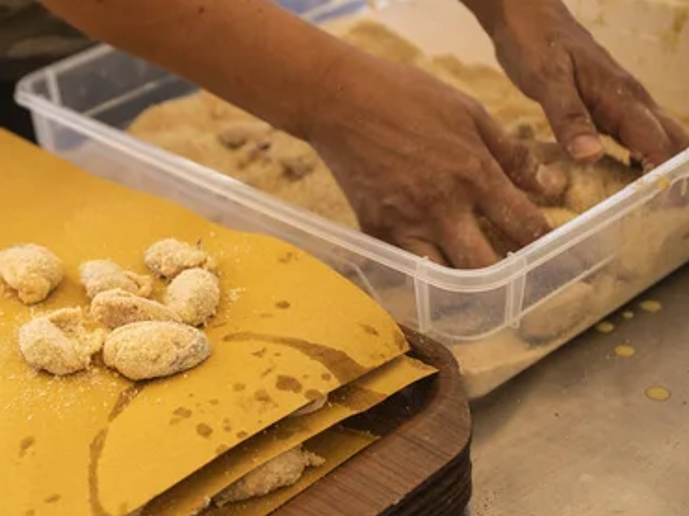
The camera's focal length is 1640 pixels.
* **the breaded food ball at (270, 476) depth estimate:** 86.6 cm
